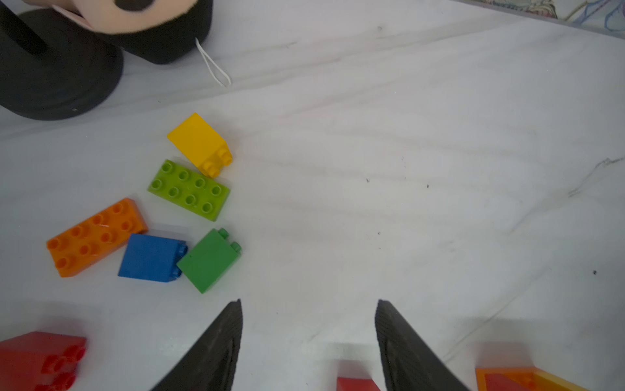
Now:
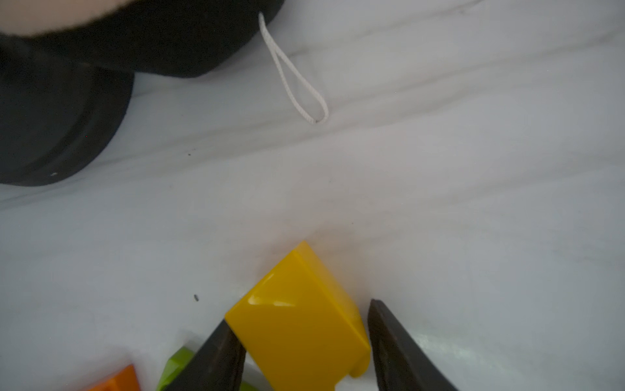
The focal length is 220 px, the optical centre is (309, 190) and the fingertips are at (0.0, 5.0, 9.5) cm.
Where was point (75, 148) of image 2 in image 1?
[91, 96]
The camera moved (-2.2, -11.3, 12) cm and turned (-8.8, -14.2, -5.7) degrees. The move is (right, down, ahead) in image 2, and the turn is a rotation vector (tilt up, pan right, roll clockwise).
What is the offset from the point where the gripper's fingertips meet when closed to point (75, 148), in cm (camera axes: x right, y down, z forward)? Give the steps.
Match in image 1: (91, 96)
Lens distortion: small
With the camera's turn undone = (91, 96) rotated by (8.8, 14.2, 5.7) degrees = (178, 58)
Disparity in x = 178 - 75 = 103 px
Pixels from centre = 178 - 309 = -131 px
Depth = (focal length * move right - pixels from centre * move ahead) / disparity = (220 * (-2.2) - (-131) * 12) / 103 = (-484 - (-1572)) / 103 = 1088 / 103 = 10.6 cm
Right of the camera ≈ -11.4 cm
Down from the camera ≈ -1.9 cm
From the fingertips = (right, down, depth) - fingertips = (-11.4, -1.9, 10.6) - (0.0, 5.0, 9.5) = (-11.4, -6.9, 1.1) cm
Is that point where the fingertips would close? no
